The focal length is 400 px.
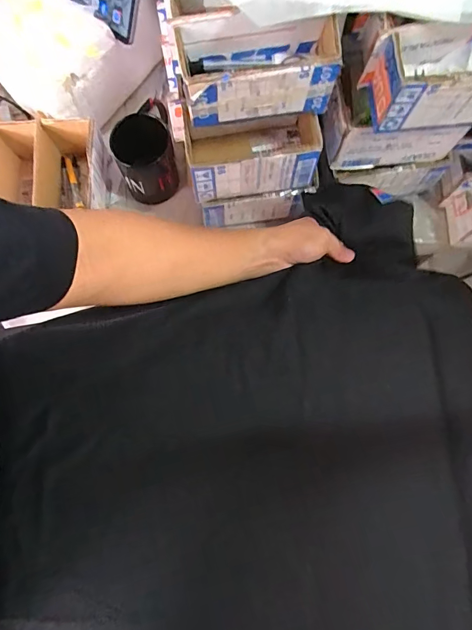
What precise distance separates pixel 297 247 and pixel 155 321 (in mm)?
185

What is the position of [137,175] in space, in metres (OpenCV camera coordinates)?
(-0.136, -0.188, 0.548)

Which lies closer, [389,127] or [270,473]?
[270,473]

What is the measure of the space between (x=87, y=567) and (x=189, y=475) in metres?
0.138

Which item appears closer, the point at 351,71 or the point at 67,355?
the point at 67,355

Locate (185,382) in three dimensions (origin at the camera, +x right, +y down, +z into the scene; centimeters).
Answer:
(-5.8, 7.6, 43.3)

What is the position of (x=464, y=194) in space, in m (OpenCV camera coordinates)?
(0.304, -0.159, 0.567)

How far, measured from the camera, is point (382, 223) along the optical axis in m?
0.510

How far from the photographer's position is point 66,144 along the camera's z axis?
598mm

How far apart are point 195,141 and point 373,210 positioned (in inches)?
9.71

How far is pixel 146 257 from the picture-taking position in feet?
1.226

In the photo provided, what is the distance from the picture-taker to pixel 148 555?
0.385 m

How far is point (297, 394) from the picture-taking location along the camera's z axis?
16.92 inches

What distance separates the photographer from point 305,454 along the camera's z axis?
1.338 ft

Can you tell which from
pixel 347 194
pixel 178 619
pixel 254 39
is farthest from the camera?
pixel 347 194

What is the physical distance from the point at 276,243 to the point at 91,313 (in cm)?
22.9

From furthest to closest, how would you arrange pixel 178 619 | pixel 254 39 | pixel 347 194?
pixel 347 194 > pixel 254 39 > pixel 178 619

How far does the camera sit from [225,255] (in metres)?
0.432

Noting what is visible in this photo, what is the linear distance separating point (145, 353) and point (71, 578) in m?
0.241

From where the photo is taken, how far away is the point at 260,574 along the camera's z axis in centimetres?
38.0

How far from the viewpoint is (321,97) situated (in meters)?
0.445

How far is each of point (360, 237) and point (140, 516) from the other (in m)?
0.413

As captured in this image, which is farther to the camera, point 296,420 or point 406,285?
point 406,285
